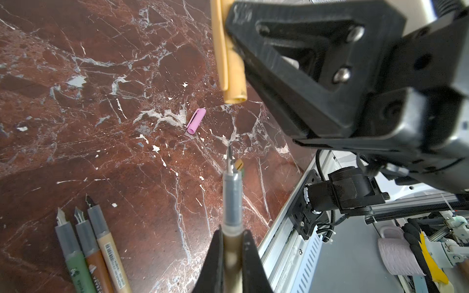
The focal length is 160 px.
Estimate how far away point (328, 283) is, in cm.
35.3
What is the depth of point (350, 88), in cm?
7.8
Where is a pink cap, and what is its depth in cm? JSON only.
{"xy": [196, 121], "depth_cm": 29.2}
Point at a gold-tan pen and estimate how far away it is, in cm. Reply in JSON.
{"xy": [232, 203], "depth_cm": 8.1}
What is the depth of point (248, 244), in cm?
7.8
